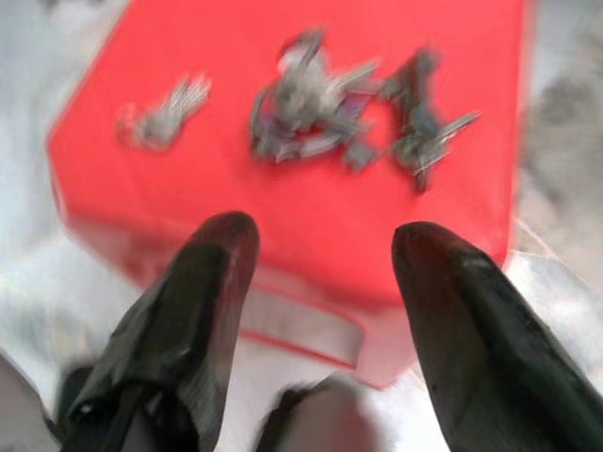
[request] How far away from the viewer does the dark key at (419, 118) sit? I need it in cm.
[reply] roughly 18.6 cm
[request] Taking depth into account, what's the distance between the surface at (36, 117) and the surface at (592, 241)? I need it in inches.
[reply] roughly 42.9 in
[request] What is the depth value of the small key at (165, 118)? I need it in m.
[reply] roughly 0.200 m
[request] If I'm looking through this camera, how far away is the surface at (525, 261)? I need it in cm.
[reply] roughly 61.7 cm
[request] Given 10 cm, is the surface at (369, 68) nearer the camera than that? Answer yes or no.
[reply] no
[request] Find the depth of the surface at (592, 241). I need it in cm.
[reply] roughly 62.4 cm
